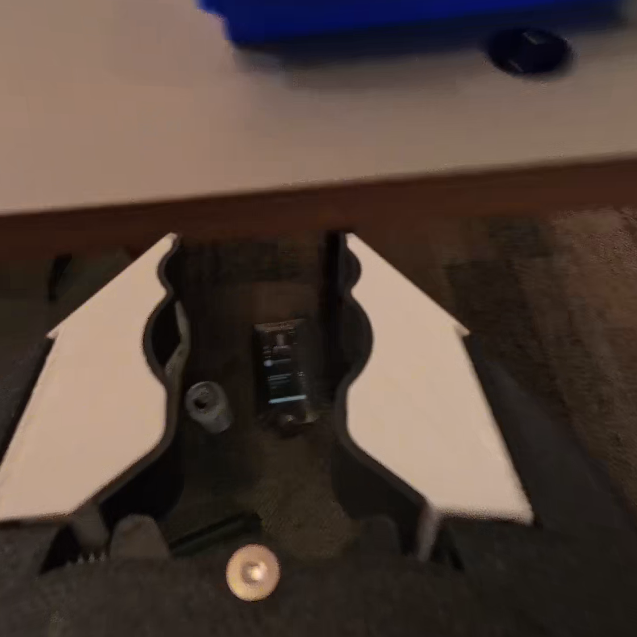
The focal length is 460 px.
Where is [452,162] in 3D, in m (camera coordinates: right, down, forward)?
(0.049, -0.060, 0.175)

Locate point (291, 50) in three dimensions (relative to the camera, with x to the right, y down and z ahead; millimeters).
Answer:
(-13, -125, 202)

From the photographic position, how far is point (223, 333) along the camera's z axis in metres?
0.885

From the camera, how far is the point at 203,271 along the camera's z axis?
0.945 m

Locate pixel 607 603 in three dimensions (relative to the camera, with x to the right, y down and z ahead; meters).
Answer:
(0.033, 0.032, 0.060)

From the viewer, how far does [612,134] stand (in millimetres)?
180

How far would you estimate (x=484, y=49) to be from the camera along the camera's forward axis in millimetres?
202

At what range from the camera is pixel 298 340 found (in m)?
0.857

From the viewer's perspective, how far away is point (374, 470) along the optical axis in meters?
0.072

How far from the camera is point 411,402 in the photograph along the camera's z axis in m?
0.083

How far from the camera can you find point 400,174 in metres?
0.172

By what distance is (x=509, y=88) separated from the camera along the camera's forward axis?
0.191m
